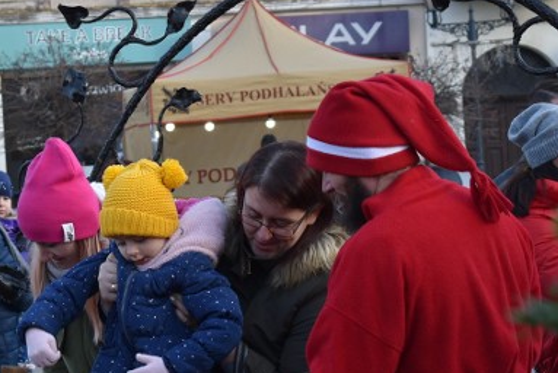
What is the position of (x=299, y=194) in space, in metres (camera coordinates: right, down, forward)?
(0.05, 0.02, 3.86)

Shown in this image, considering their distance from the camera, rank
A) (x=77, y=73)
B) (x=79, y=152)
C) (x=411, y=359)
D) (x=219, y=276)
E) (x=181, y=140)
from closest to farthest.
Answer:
(x=411, y=359) → (x=219, y=276) → (x=77, y=73) → (x=181, y=140) → (x=79, y=152)

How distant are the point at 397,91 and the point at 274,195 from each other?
0.64m

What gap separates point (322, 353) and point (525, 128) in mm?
1994

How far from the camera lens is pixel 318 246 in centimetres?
393

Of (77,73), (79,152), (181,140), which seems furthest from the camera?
(79,152)

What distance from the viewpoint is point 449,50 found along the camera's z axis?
24950 millimetres

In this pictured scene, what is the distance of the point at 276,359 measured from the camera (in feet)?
12.9

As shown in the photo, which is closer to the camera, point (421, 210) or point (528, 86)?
point (421, 210)

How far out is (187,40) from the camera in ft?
22.3

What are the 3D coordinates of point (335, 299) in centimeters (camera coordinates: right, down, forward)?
(11, 22, 310)

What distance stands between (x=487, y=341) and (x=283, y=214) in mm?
842

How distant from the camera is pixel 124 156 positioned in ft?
43.5

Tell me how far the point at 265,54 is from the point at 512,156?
11.8 metres

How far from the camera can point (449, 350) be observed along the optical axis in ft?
10.3

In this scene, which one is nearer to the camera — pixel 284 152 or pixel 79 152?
pixel 284 152

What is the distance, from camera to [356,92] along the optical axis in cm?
327

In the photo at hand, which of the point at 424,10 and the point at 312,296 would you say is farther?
the point at 424,10

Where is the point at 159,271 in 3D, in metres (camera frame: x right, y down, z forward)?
(-0.29, 0.21, 3.87)

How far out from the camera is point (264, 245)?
12.9 ft

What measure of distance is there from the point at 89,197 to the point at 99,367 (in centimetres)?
91

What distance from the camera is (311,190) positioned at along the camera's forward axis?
389 centimetres

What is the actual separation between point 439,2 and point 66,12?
6.03 feet
